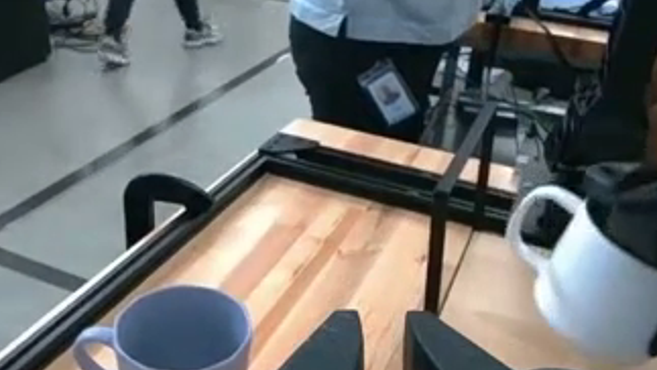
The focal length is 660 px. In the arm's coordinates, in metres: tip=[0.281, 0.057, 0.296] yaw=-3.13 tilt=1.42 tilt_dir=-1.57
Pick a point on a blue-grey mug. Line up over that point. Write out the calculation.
Blue-grey mug: at (177, 336)
Where the gripper would land: below the image
Gap right in the image: about -0.102 m
Gap up in the image: about 0.284 m
Image right, in the arm's axes = (cos(yaw), sin(yaw)) = (cos(-3.13), sin(-3.13)) = (-1.000, -0.012)
Image up, in the arm's axes = (-sin(yaw), cos(yaw)) = (0.012, -1.000)
Move = gap right * image right + gap up * image up = -0.102 * (-1.000, -0.012) + 0.284 * (0.012, -1.000) = (0.105, -0.283) m
Goal = tip + move = (0.281, 0.057) + (0.105, -0.283) = (0.386, -0.226) m
Length of the move = sqrt(0.105^2 + (-0.283)^2) = 0.302 m
Lined up before the move (within 0.02 m)? 0.302 >= 0.02, so no
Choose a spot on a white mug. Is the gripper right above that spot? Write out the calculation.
White mug: at (603, 295)
Where the gripper would land: below the image
Gap right in the image: about 0.169 m
Gap up in the image: about 0.250 m
Image right, in the arm's axes = (cos(yaw), sin(yaw)) = (cos(-3.13), sin(-3.13)) = (-1.000, -0.012)
Image up, in the arm's axes = (-sin(yaw), cos(yaw)) = (0.012, -1.000)
Move = gap right * image right + gap up * image up = 0.169 * (-1.000, -0.012) + 0.250 * (0.012, -1.000) = (-0.166, -0.252) m
Goal = tip + move = (0.281, 0.057) + (-0.166, -0.252) = (0.115, -0.195) m
Length of the move = sqrt((-0.166)^2 + (-0.252)^2) = 0.302 m
Lined up (within 0.02 m)? 0.302 >= 0.02, so no
